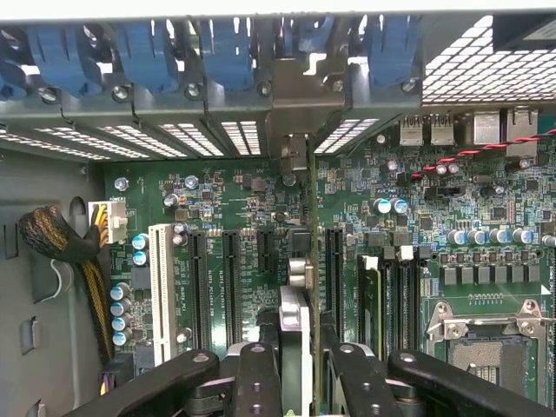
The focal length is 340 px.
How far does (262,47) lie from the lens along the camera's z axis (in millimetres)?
95

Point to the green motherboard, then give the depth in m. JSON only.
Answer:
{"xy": [227, 209], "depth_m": 0.207}

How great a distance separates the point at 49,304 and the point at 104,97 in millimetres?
118

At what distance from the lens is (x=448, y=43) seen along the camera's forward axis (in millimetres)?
100

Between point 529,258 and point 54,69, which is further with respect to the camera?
point 529,258

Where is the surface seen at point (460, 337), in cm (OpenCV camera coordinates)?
(11.4, 7.7, 21.0)

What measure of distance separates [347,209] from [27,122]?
16.1 centimetres

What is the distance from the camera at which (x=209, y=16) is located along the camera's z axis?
0.06 m

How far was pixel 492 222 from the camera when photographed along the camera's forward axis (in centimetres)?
21.0

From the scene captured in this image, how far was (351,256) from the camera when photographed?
8.22 inches

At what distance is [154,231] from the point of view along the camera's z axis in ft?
0.63

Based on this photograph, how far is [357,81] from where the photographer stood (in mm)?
98

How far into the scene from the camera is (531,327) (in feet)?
0.69

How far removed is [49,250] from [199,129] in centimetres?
8.1

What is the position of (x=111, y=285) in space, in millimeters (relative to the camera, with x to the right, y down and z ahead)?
(-100, 44, 206)

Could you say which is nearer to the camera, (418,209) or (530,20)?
(530,20)

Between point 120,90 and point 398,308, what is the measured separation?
0.19 m

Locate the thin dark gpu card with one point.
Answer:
(295,300)

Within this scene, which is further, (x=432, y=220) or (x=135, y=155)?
(x=432, y=220)
